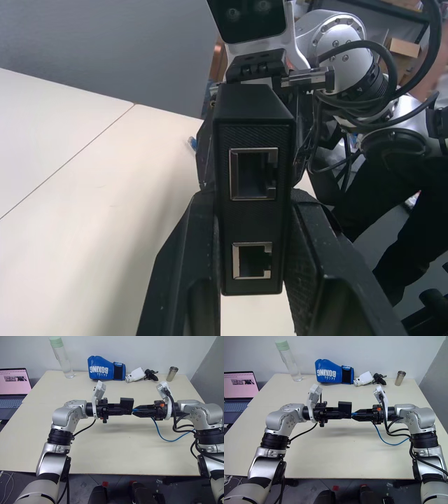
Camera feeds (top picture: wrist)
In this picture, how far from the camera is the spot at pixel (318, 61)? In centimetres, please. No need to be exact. 25 cm
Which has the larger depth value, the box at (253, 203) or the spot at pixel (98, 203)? The spot at pixel (98, 203)
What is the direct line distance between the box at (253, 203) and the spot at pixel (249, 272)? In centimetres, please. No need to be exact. 2 cm
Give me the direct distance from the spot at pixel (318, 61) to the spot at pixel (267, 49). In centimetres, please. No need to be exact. 10 cm
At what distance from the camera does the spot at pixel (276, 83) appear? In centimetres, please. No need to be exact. 16 cm
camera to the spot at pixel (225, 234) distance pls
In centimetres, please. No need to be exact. 8 cm
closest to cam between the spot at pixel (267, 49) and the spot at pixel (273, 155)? The spot at pixel (273, 155)
